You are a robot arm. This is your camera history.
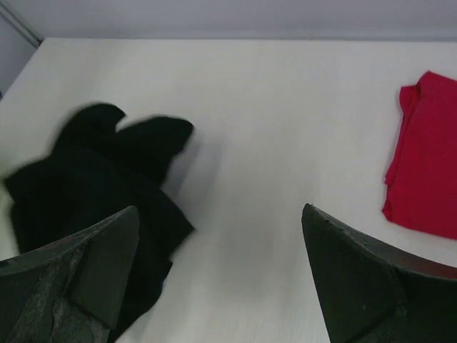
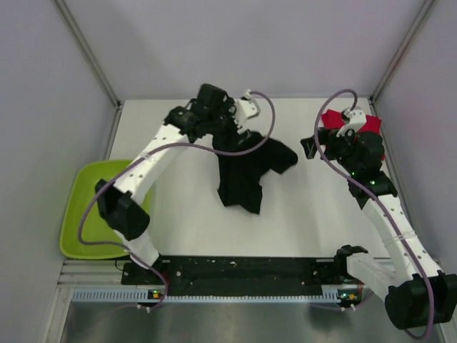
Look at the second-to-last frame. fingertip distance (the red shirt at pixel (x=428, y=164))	32.2 cm.
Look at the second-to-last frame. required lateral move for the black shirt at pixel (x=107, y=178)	Left.
